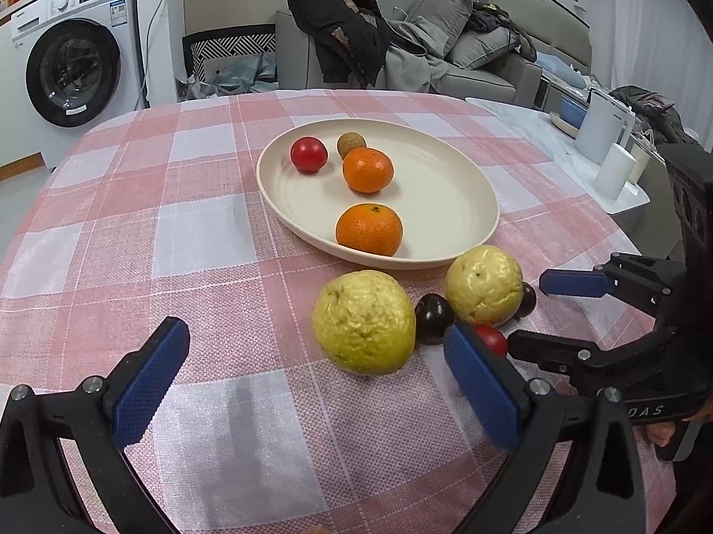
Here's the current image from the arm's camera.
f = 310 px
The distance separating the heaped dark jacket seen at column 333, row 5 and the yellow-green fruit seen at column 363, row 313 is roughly 106.3 cm.
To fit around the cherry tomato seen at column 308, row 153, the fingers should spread 3.2 cm.
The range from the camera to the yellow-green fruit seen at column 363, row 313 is 11.9 cm.
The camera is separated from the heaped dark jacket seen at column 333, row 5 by 82.1 cm.
